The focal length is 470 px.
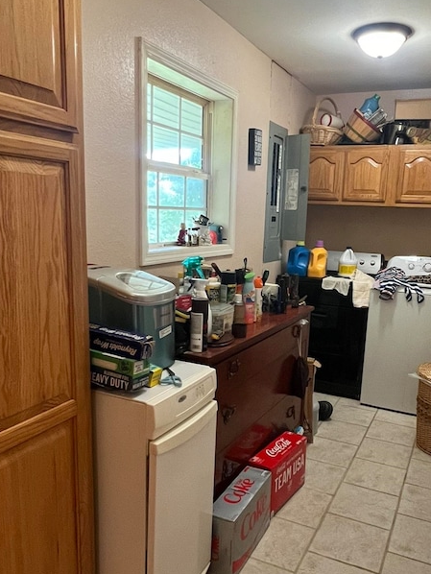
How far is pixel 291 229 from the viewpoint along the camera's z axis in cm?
376

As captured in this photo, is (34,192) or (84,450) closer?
(34,192)

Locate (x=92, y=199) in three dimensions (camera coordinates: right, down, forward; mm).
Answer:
(-493, -352, 1978)

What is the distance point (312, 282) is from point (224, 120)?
1434 mm

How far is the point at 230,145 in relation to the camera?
2.93 metres

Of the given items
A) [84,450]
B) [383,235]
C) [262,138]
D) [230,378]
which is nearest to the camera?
[84,450]

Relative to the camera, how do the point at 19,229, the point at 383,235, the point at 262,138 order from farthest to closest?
1. the point at 383,235
2. the point at 262,138
3. the point at 19,229

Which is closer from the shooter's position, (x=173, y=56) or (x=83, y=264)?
(x=83, y=264)

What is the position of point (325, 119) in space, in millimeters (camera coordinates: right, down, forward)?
(922, -1386, 3968)

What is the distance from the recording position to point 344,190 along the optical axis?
389 centimetres

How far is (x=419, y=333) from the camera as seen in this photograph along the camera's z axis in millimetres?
3361

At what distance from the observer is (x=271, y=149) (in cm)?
349

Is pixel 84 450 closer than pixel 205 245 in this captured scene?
Yes

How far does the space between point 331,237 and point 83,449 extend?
3.40 meters

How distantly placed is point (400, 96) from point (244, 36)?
1.66m

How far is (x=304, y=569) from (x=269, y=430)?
703mm

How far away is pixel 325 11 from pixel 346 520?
260 centimetres

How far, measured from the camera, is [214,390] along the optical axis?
171cm

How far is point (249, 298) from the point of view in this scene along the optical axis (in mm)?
2358

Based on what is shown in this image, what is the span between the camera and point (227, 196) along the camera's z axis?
2984 mm

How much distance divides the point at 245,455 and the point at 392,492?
0.90 meters

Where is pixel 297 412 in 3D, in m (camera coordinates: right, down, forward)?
(0.50, 0.77, 2.84)

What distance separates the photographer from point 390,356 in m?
3.48
